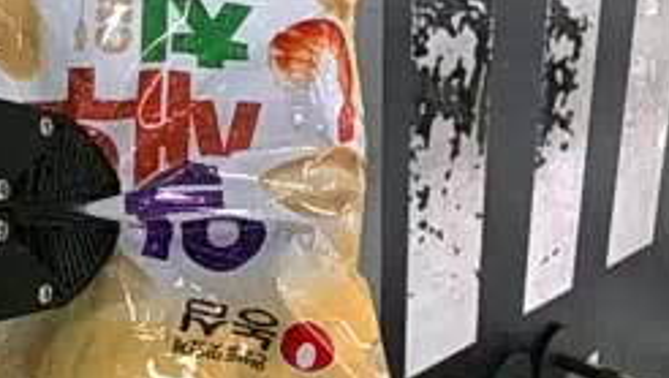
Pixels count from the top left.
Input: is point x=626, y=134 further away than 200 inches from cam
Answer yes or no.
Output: No
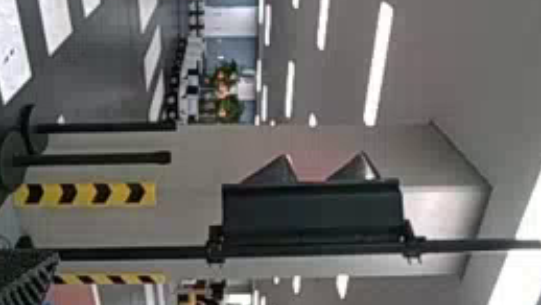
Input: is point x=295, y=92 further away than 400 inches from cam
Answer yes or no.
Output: No
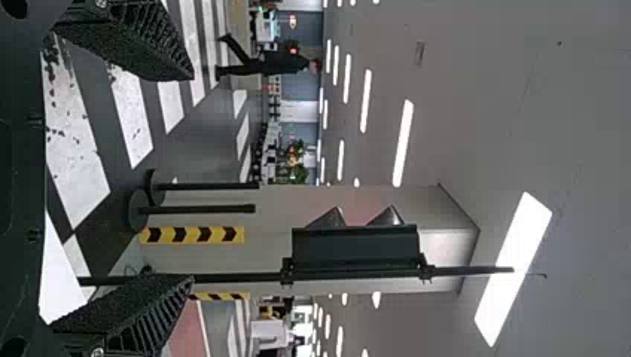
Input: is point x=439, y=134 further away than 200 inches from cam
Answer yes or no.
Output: No
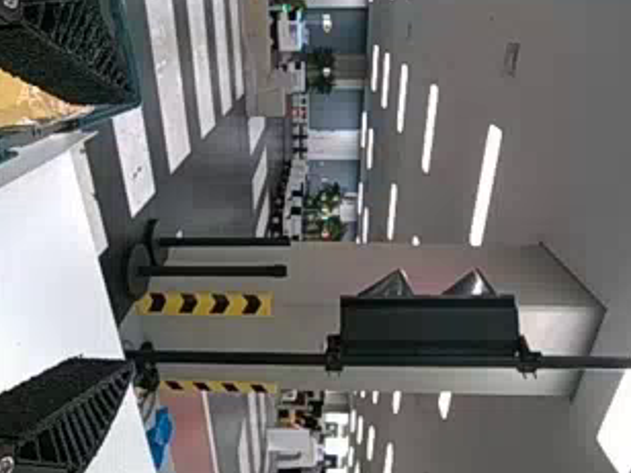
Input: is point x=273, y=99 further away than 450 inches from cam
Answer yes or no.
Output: No
